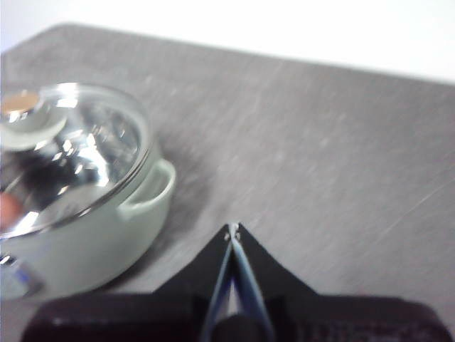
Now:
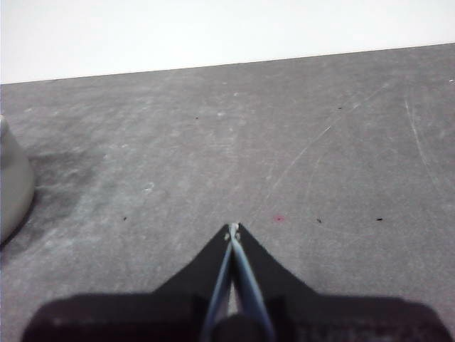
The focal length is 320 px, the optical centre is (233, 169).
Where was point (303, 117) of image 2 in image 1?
[407, 175]
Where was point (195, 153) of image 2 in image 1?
[299, 190]
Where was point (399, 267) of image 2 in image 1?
out of view
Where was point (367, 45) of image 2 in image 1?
out of view
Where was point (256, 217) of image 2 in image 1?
[346, 288]
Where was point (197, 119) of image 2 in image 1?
[302, 142]
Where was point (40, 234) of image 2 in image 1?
[172, 242]
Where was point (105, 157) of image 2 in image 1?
[219, 169]
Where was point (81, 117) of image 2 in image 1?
[196, 106]
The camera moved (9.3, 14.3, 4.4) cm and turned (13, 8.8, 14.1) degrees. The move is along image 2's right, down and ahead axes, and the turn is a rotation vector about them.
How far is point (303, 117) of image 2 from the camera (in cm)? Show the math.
In image 1: (407, 175)
Lens distortion: small
Without the rotation = (407, 175) rotated by (-13, -8.8, -14.1) degrees = (355, 210)
Parallax in y = 210 - 117 = 93 px
Pixels from centre = 210 - 169 = 41 px
Depth = (focal length * move down - pixels from centre * move ahead) / parallax = (320 * 14.3 - 41 * 4.4) / 93 = (4576 - 180.4) / 93 = 4395.6 / 93 = 47.3 cm
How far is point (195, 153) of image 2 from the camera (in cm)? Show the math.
In image 1: (299, 190)
Lens distortion: small
Without the rotation = (299, 190) rotated by (-13, -8.8, -14.1) degrees = (263, 252)
Parallax in y = 252 - 153 = 99 px
Pixels from centre = 252 - 169 = 83 px
Depth = (focal length * move down - pixels from centre * move ahead) / parallax = (320 * 14.3 - 83 * 4.4) / 99 = (4576 - 365.2) / 99 = 4210.8 / 99 = 42.5 cm
